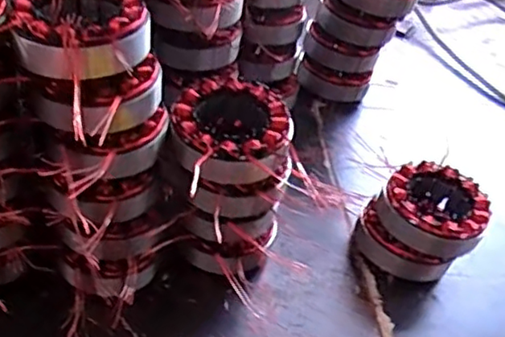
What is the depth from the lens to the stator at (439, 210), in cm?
53.2
